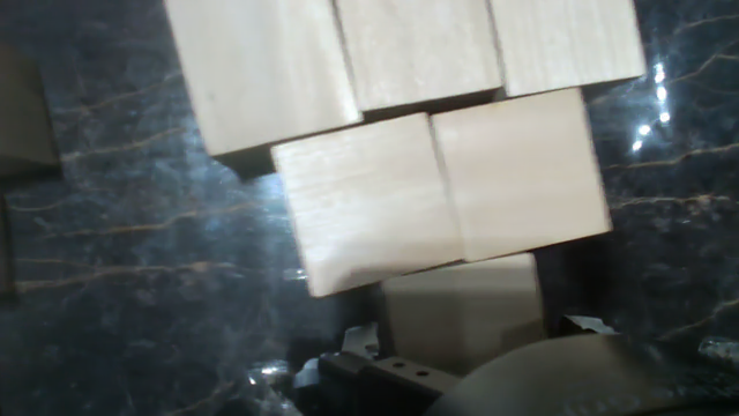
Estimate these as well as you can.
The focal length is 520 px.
Q1. What gripper opening do I need for the block located at column 360, row 175?
Options: 5.8cm | 10.2cm
A1. 5.8cm

